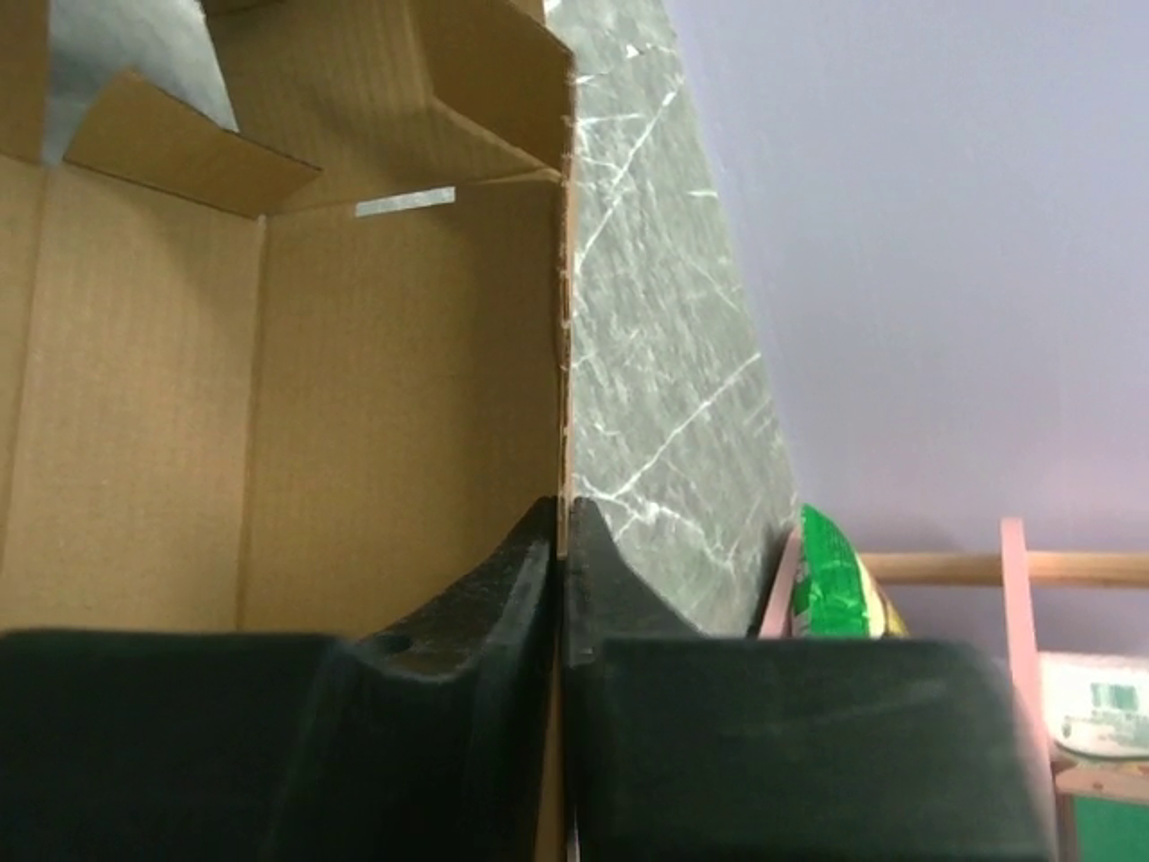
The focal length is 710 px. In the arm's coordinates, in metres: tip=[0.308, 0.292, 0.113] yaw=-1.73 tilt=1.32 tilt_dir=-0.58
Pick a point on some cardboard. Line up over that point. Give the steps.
Cardboard: pixel (284, 381)
Where the gripper would land: (407, 523)
Gap right in the image ≈ -0.012 m
Gap up in the image ≈ 0.039 m
Image right, in the arm's axes = (cos(yaw), sin(yaw)) = (cos(-1.73), sin(-1.73)) = (-0.159, -0.987)
Image up, in the arm's axes = (-sin(yaw), cos(yaw)) = (0.987, -0.159)
Move = gap right · image right + gap up · image up = -0.012 · (-0.159, -0.987) + 0.039 · (0.987, -0.159) = (0.040, 0.006) m
Goal = tip + move = (0.308, 0.292) + (0.040, 0.006) = (0.348, 0.298) m
Length of the move = √(0.040² + 0.006²) = 0.040 m
Lined up before the move (within 0.02 m)? 0.040 ≥ 0.02, so no
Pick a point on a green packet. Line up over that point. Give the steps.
Green packet: pixel (839, 602)
Where the gripper would land: (407, 523)
Gap right in the image ≈ 0.431 m
Gap up in the image ≈ -0.031 m
Image right, in the arm's axes = (cos(yaw), sin(yaw)) = (cos(-1.73), sin(-1.73)) = (-0.159, -0.987)
Image up, in the arm's axes = (-sin(yaw), cos(yaw)) = (0.987, -0.159)
Move = gap right · image right + gap up · image up = 0.431 · (-0.159, -0.987) + (-0.031) · (0.987, -0.159) = (-0.099, -0.420) m
Goal = tip + move = (0.308, 0.292) + (-0.099, -0.420) = (0.209, -0.128) m
Length of the move = √((-0.099)² + (-0.420)²) = 0.432 m
Lined up before the move (within 0.02 m)? 0.432 ≥ 0.02, so no
